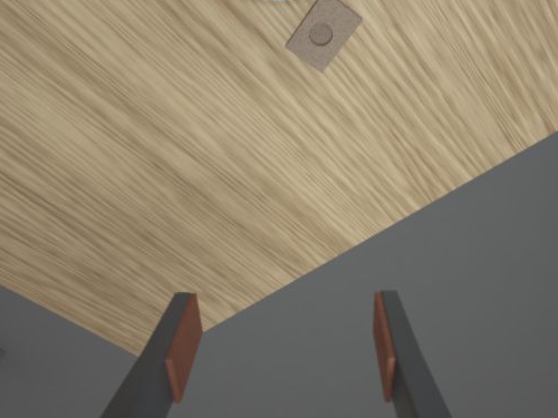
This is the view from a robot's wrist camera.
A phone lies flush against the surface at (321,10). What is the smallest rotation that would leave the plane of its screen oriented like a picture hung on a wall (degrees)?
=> 90
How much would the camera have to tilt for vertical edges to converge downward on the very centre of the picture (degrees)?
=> 40
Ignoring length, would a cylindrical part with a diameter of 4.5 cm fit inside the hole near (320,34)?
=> no
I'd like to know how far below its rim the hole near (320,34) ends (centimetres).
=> 0.9
